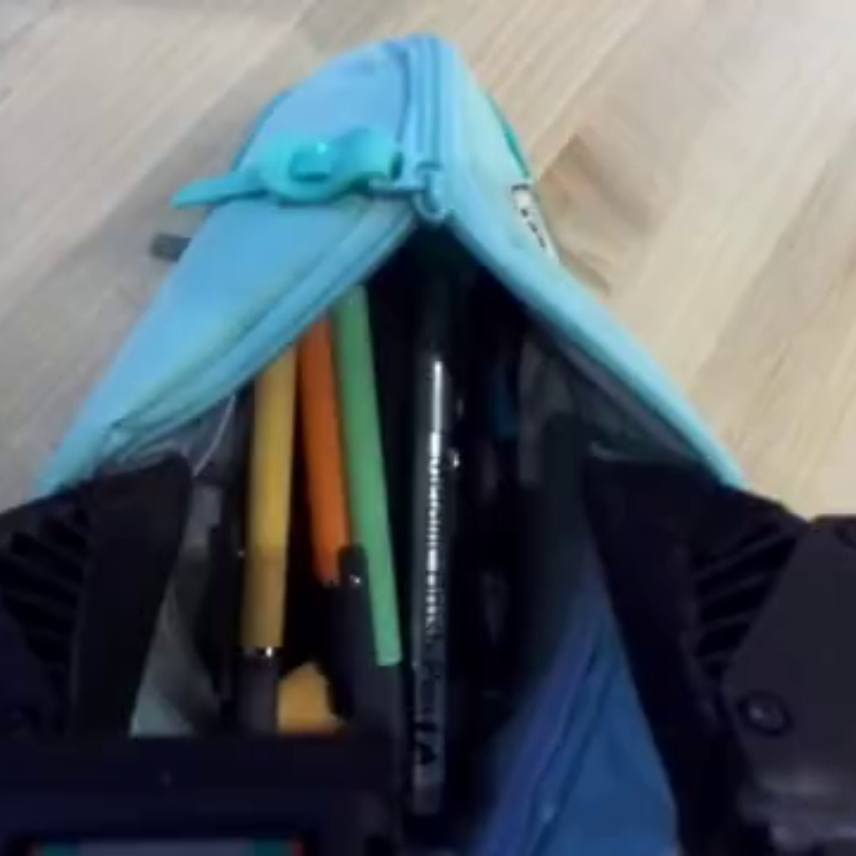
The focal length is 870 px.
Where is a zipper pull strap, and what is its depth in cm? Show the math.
Position in the image: (303, 170)
Endpoints: (191, 183), (404, 158)
Apparent size = sqrt((404 - 191)^2 + (183 - 158)^2) = 214 px
Real size ≈ 5.2 cm
Depth = focal length * real size / apparent size = 870 * 5.2 / 214 = 21.1 cm
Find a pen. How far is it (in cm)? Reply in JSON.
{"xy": [269, 407], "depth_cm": 21.9}
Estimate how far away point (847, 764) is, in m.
0.117
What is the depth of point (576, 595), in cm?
20.5
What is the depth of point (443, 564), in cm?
23.0
